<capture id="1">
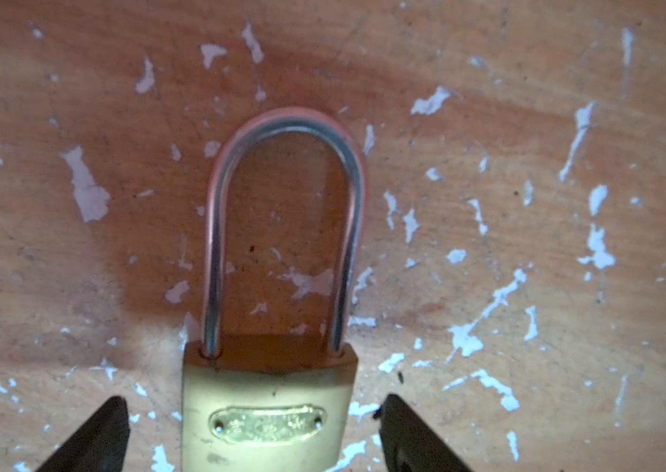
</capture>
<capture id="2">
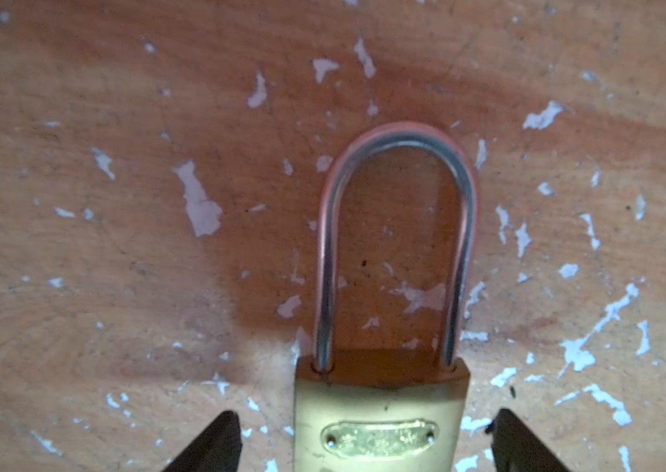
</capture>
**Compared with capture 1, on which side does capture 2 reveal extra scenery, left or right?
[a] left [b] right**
a

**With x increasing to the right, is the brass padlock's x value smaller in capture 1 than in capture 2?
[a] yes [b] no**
a

